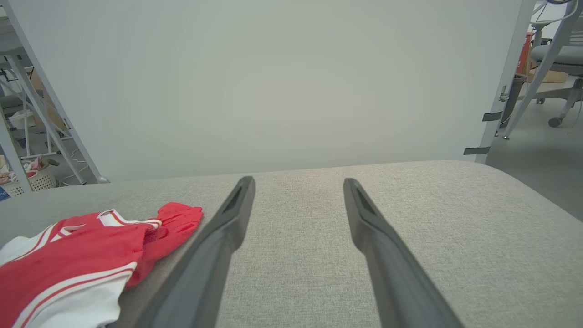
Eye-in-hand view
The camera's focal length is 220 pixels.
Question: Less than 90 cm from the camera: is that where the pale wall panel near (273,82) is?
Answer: yes

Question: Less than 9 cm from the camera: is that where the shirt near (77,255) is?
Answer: no

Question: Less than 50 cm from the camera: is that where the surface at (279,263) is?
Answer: yes

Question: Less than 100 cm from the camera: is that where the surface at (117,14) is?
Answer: yes

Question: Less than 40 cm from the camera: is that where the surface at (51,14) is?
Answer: no

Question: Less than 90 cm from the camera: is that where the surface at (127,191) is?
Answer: yes

